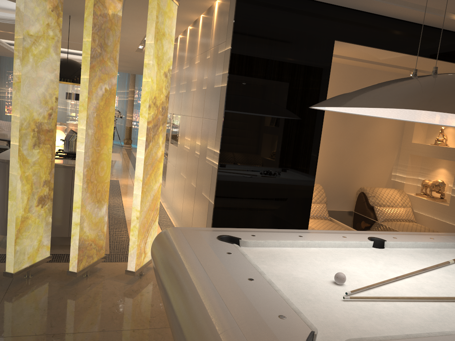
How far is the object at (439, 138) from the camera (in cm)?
493.3
